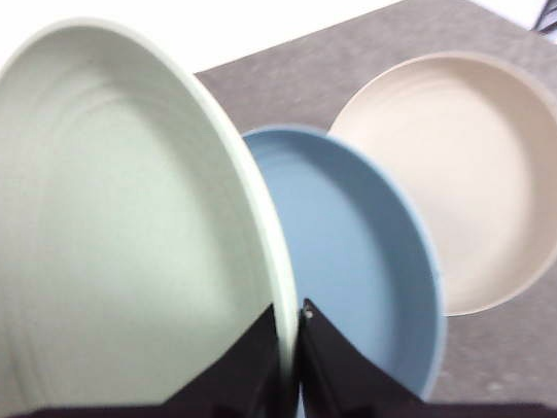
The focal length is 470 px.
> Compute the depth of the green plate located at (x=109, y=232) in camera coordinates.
0.176 m.
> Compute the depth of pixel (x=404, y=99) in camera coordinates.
0.396 m.
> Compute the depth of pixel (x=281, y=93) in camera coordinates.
0.608 m.
